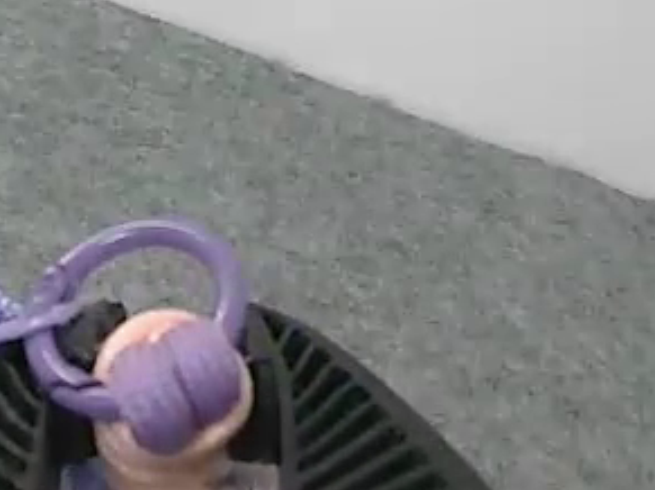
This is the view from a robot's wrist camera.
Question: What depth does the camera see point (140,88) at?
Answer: about 46.9 centimetres

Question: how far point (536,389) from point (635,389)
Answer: about 4.6 centimetres

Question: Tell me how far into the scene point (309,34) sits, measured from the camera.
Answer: about 50.2 centimetres

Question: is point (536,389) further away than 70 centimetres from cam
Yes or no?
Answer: no

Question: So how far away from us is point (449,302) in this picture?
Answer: about 43.6 centimetres

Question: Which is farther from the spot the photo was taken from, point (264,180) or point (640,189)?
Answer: point (640,189)

